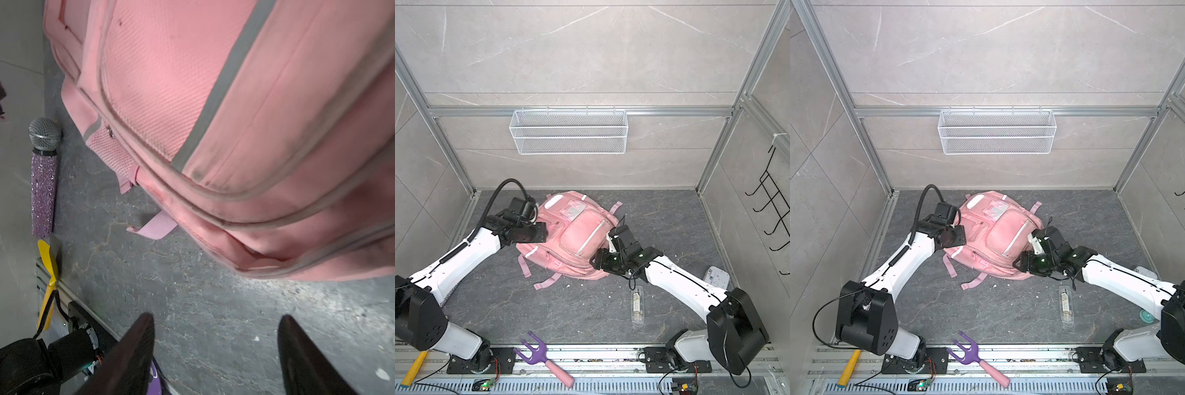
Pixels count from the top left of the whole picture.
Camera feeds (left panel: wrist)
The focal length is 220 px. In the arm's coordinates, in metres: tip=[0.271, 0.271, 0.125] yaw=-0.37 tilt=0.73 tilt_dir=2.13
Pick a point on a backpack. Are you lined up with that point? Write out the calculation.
Backpack: pixel (290, 136)
Where the gripper would land if it went straight down: (300, 256)
Gap right in the picture ~ 0.016 m (as if seen from straight overhead; perspective puts the point's pixel left of the landing spot)
Gap up in the picture ~ 0.079 m
Picture right, in the arm's axes = (cos(yaw), sin(yaw)) = (cos(-0.37), sin(-0.37)) = (0.932, -0.362)
Picture up, in the arm's axes = (-sin(yaw), cos(yaw)) = (0.362, 0.932)
Move = gap right * picture right + gap up * picture up = 0.016 * (0.932, -0.362) + 0.079 * (0.362, 0.932) = (0.044, 0.068) m
Target = tip + move = (0.271, 0.271) + (0.044, 0.068) = (0.315, 0.339) m
Length of the move = sqrt(0.044**2 + 0.068**2) = 0.081 m
Lined up (within 0.02 m)? 0.081 >= 0.02, so no
